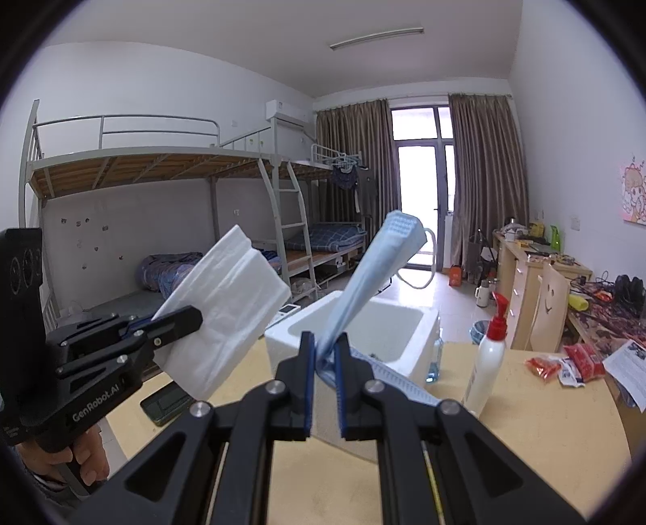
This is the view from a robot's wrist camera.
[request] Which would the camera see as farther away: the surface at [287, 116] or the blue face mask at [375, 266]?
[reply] The surface at [287, 116]
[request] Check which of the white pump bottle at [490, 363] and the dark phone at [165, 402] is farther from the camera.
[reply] The dark phone
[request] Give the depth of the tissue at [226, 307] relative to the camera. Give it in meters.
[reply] 0.17 m
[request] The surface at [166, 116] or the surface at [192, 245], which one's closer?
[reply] The surface at [166, 116]
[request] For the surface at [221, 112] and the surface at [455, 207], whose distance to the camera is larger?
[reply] The surface at [455, 207]
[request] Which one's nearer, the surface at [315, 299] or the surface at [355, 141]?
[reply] The surface at [315, 299]
